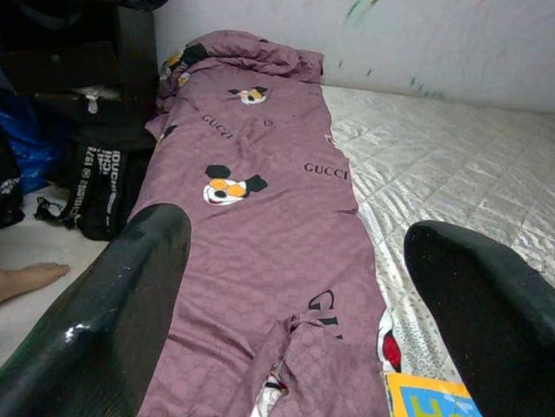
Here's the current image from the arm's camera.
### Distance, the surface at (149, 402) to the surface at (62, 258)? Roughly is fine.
Approximately 81 centimetres.

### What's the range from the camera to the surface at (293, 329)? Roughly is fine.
Looks like 43 centimetres.

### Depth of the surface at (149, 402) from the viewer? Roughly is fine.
Around 37 centimetres.

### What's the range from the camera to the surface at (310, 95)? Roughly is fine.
Maybe 113 centimetres.

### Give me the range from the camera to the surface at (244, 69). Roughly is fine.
I'd estimate 121 centimetres.

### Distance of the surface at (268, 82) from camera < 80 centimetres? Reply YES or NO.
NO

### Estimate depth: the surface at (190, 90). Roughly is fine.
It's about 106 centimetres away.

